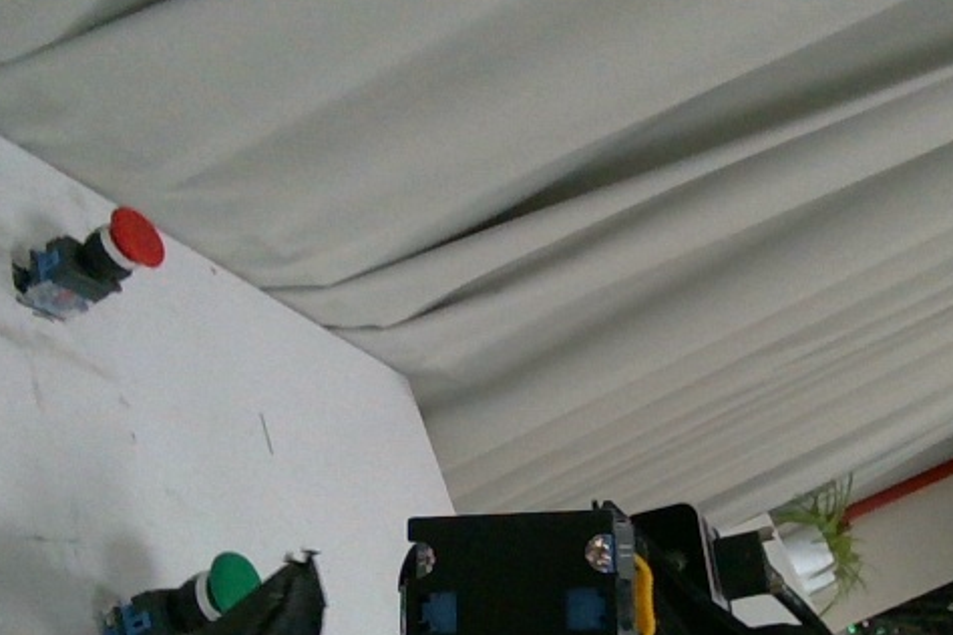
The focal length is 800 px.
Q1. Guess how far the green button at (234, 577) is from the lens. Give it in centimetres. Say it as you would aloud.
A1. Forty-one centimetres

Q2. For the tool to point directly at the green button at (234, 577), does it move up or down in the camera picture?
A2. Down

